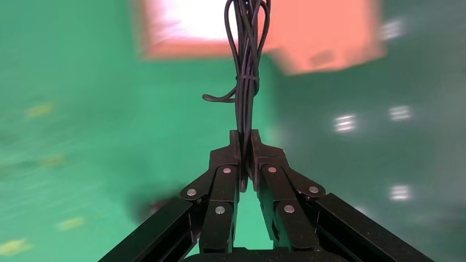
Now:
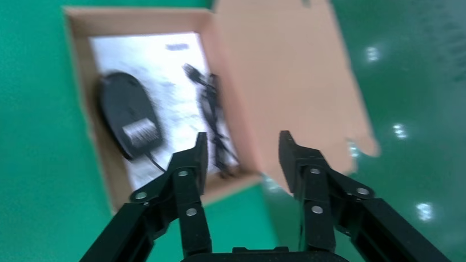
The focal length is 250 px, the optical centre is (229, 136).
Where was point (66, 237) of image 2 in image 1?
[85, 76]
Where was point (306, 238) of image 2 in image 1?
on the gripper
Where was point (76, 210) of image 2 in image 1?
[95, 56]
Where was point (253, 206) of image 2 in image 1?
hidden
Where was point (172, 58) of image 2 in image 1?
out of view
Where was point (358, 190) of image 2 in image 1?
on the gripper
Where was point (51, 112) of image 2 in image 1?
out of view
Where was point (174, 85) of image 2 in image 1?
out of view
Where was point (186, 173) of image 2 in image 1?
on the gripper
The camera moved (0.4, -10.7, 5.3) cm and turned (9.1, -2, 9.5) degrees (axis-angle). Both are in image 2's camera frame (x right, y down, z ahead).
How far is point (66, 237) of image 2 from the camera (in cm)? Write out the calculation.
Same point in image 1: (85, 76)
Lens distortion: small
Corrected for the turn = (85, 76) rotated by (-9.1, 2, -9.5) degrees = (94, 140)
Parallax in y = 140 - 237 = -97 px
Pixels from centre = 140 - 136 = 4 px
Depth = (focal length × move down - pixels from centre × move ahead) / parallax = (250 × (-10.7) - 4 × 5.3) / (-97) = (-2675 - 21.2) / (-97) = -2696.2 / (-97) = 27.8 cm
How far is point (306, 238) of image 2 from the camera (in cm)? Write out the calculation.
Same point in image 1: it moves with the camera, so can't triangulate
Depth ≈ 8.1 cm
